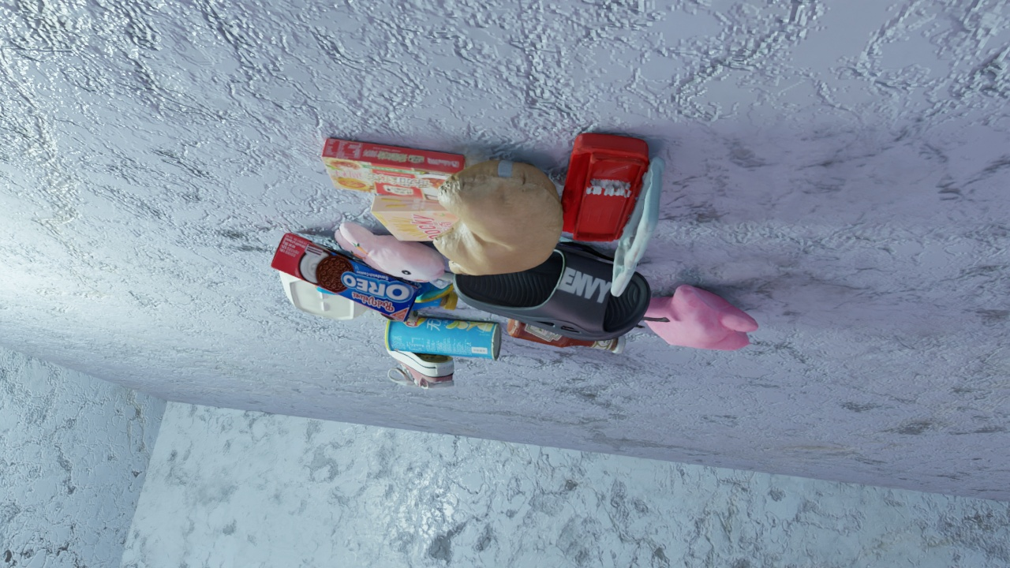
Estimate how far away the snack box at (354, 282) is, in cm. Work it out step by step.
Edge pixels: (277, 248), (413, 305)
Actual span ≈ 21.3 cm
Span in pixels = sqrt((413 - 277)^2 + (305 - 248)^2) = 147 px
Focal length ≈ 720 px
Distance from the camera = focal length * actual span / span in pixels = 720 * 21.3 / 147 = 104.3 cm
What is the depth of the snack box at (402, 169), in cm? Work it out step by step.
Edge pixels: (322, 149), (465, 167)
Actual span ≈ 15.9 cm
Span in pixels = sqrt((465 - 322)^2 + (167 - 149)^2) = 144 px
Distance from the camera = focal length * actual span / span in pixels = 720 * 15.9 / 144 = 79.5 cm
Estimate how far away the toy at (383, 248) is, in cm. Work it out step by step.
Edge pixels: (335, 237), (444, 271)
Actual span ≈ 16.0 cm
Span in pixels = sqrt((444 - 335)^2 + (271 - 237)^2) = 114 px
Distance from the camera = focal length * actual span / span in pixels = 720 * 16.0 / 114 = 101.1 cm
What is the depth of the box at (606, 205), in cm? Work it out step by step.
Edge pixels: (638, 138), (612, 294)
Actual span ≈ 16.6 cm
Span in pixels = sqrt((638 - 612)^2 + (294 - 138)^2) = 158 px
Distance from the camera = focal length * actual span / span in pixels = 720 * 16.6 / 158 = 75.6 cm
